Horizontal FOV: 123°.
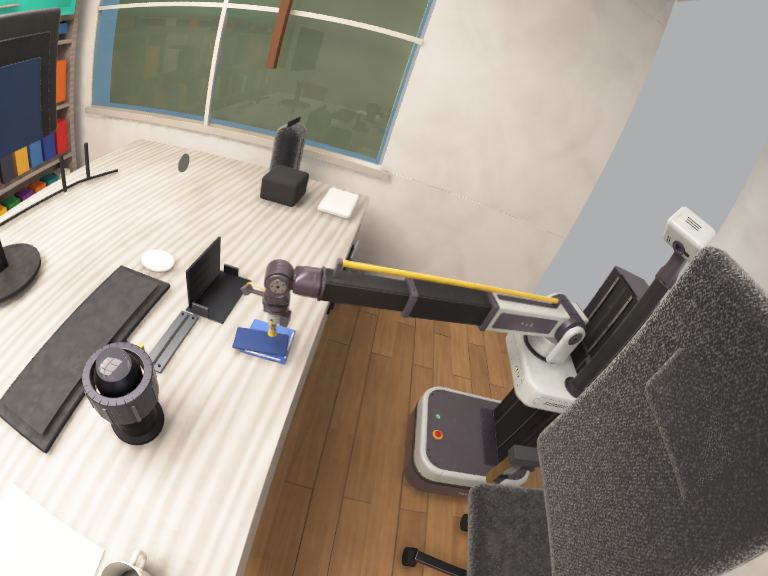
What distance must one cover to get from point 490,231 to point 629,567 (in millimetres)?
2069

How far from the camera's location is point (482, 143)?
74.83 inches

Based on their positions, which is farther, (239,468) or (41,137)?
(41,137)

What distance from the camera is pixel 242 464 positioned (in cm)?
66.7

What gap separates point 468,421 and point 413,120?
1622 mm

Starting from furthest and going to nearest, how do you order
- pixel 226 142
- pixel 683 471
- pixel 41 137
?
pixel 226 142, pixel 41 137, pixel 683 471

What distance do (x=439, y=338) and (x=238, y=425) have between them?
1.761 m

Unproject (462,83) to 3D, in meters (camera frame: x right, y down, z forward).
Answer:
(0.431, -1.124, 1.713)

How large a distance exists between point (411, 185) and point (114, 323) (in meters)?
1.762

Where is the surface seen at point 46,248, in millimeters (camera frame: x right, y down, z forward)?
(-1244, -146, 895)

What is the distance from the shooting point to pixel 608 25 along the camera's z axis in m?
1.343

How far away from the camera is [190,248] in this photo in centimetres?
115.6

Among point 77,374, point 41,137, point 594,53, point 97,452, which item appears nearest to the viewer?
point 97,452

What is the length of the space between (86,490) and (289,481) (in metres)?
0.983

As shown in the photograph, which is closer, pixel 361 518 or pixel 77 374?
pixel 77 374

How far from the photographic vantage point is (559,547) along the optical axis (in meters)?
0.511

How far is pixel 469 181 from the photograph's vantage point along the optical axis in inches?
80.63

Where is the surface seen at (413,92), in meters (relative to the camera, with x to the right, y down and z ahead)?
(0.164, -1.085, 1.778)

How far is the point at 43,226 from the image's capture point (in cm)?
96.4

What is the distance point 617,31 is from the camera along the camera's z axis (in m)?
1.349

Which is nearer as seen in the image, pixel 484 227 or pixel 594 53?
pixel 594 53

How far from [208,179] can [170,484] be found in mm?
1460

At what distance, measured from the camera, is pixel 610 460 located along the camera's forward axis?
19.66 inches
